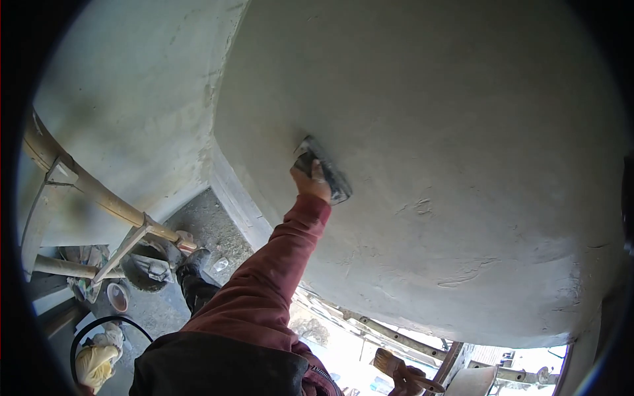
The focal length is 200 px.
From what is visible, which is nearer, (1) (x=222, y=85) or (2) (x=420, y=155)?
(2) (x=420, y=155)

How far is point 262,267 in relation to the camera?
31.0 centimetres

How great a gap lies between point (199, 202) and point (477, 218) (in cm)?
220.1

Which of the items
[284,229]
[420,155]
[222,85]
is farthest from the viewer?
[222,85]

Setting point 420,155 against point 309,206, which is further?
point 309,206

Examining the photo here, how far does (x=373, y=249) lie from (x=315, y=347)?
1261 millimetres

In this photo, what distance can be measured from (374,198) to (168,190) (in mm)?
1285

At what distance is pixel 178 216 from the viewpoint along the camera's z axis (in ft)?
5.48

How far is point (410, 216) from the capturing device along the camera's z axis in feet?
1.17

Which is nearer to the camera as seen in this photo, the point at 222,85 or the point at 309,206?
the point at 309,206

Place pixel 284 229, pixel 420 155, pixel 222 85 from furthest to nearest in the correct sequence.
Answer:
pixel 222 85 → pixel 284 229 → pixel 420 155

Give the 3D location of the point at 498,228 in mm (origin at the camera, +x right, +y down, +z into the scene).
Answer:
(269, 41, 232)

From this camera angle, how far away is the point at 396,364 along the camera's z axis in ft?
1.04

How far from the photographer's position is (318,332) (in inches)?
215.22

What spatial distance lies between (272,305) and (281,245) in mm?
117

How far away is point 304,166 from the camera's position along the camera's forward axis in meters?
0.42

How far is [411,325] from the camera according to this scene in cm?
57.7

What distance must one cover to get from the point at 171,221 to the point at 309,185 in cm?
199.2

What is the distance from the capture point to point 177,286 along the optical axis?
30.07 inches

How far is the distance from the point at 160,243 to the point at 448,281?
124.4 centimetres

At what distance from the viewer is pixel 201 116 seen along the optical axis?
657 mm

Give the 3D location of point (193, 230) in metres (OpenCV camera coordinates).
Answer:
(-1.346, 0.282, 1.711)

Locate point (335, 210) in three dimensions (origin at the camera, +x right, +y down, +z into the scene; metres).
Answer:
(0.022, 0.019, 0.521)
